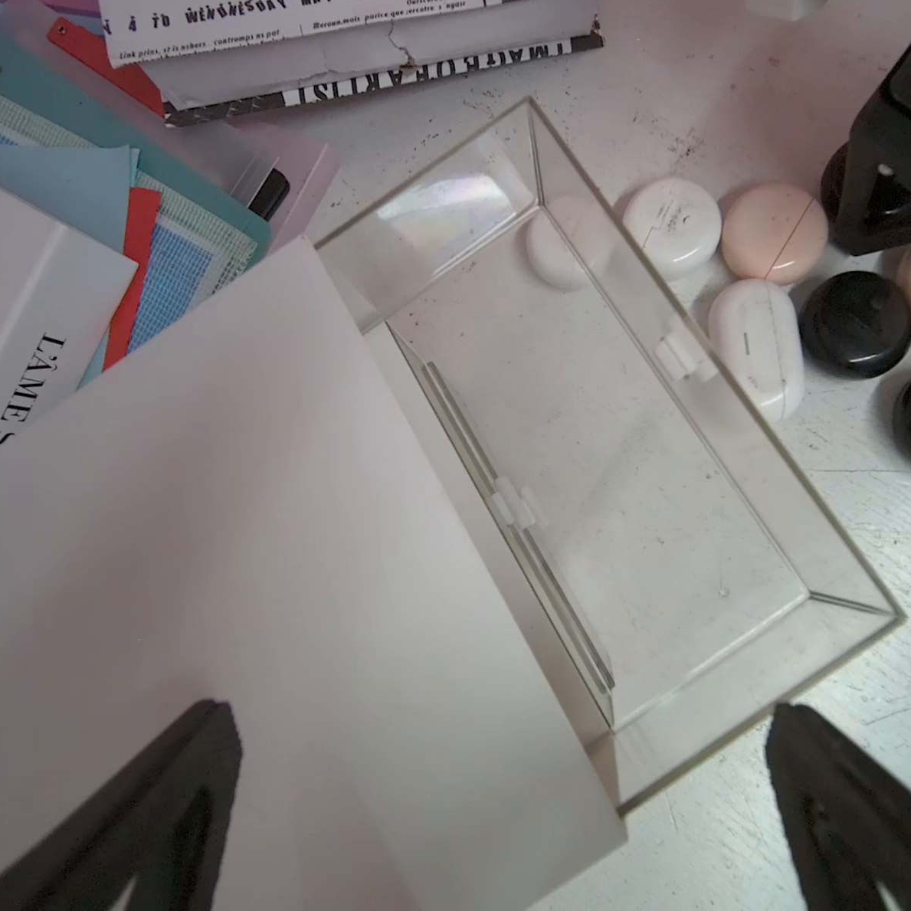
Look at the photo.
**Question:** how to center the jaws on the newspaper at pixel 158,24? left or right, up or down, how much
(a) 174 mm to the right and 143 mm up
(b) 174 mm to the left and 143 mm down
(c) 174 mm to the right and 143 mm down
(d) 174 mm to the left and 143 mm up
**Answer:** (d)

**Question:** what's the forward distance to the newspaper at pixel 158,24 from the fingertips along the gripper's pointing direction
(a) 239 mm
(b) 111 mm
(c) 512 mm
(d) 52 mm
**Answer:** (a)

